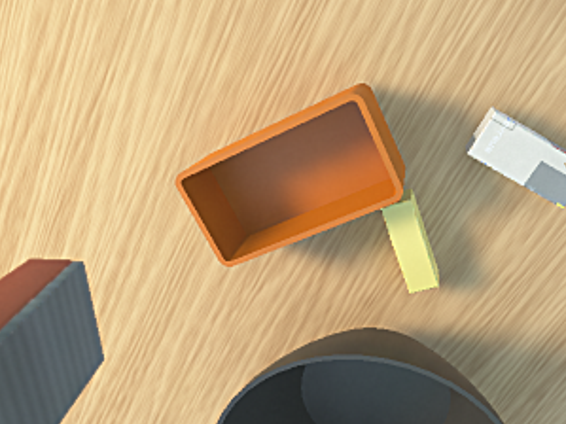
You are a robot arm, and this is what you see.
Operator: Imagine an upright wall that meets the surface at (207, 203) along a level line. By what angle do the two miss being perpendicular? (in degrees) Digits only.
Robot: 90
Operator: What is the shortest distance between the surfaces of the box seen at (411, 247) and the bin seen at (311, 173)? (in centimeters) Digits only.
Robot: 0.7
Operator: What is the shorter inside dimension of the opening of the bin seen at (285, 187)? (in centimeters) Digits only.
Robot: 6.1
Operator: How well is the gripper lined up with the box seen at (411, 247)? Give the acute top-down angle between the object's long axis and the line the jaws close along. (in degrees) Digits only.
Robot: 69
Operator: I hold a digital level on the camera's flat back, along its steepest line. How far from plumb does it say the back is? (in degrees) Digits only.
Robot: 65
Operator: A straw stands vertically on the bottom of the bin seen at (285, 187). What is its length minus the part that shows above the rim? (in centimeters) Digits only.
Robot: 4.6
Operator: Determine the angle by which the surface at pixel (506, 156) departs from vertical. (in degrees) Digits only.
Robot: 90
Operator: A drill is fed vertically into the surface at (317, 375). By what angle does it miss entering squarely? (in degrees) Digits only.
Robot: 0
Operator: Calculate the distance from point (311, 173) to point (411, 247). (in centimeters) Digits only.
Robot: 8.4
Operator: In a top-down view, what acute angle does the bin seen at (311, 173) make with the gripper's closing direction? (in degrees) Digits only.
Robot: 26
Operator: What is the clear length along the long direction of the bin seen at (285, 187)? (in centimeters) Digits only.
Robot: 12.1
